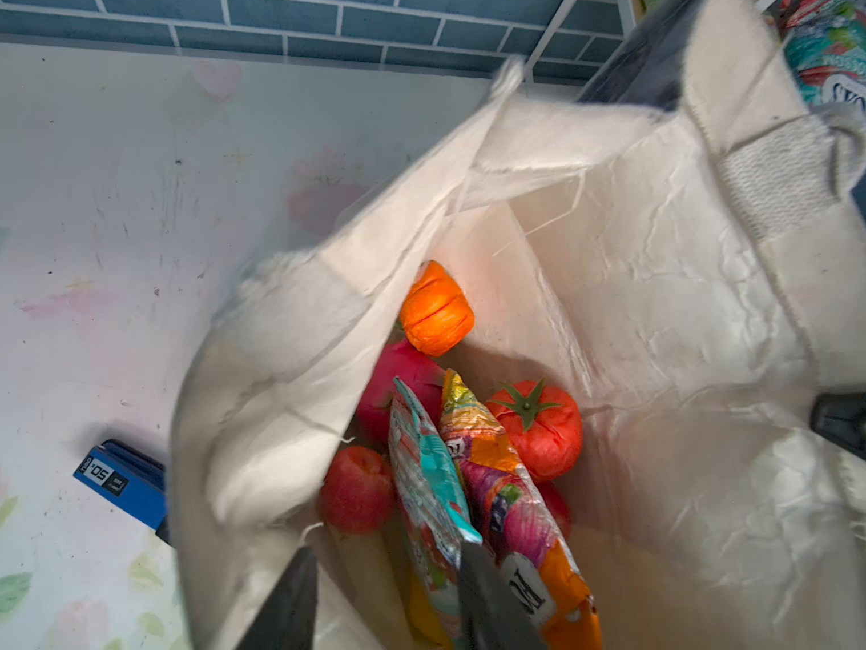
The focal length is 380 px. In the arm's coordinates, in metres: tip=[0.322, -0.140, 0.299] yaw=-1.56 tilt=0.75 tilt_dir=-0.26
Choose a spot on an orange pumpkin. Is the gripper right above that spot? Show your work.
Orange pumpkin: at (436, 312)
Where the gripper would land: (307, 475)
Error right in the image ≈ 0.083 m
Error up in the image ≈ 0.116 m
Image right, in the arm's axes = (cos(yaw), sin(yaw)) = (cos(-1.56), sin(-1.56)) = (0.011, -1.000)
Image up, in the arm's axes = (-sin(yaw), cos(yaw)) = (1.000, 0.011)
Move = error right · image right + error up · image up = 0.083 · (0.011, -1.000) + 0.116 · (1.000, 0.011) = (0.117, -0.082) m
New position = tip + move = (0.322, -0.140) + (0.117, -0.082) = (0.439, -0.222) m
Distance to move = √(0.117² + (-0.082)²) = 0.143 m
Lined up (within 0.02 m)? 0.143 ≥ 0.02, so no
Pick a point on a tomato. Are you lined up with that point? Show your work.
Tomato: at (535, 430)
Where the gripper would land: (307, 475)
Error right in the image ≈ 0.141 m
Error up in the image ≈ 0.033 m
Image right, in the arm's axes = (cos(yaw), sin(yaw)) = (cos(-1.56), sin(-1.56)) = (0.011, -1.000)
Image up, in the arm's axes = (-sin(yaw), cos(yaw)) = (1.000, 0.011)
Move = error right · image right + error up · image up = 0.141 · (0.011, -1.000) + 0.033 · (1.000, 0.011) = (0.035, -0.141) m
New position = tip + move = (0.322, -0.140) + (0.035, -0.141) = (0.357, -0.281) m
Distance to move = √(0.035² + (-0.141)²) = 0.145 m
Lined up (within 0.02 m)? 0.145 ≥ 0.02, so no
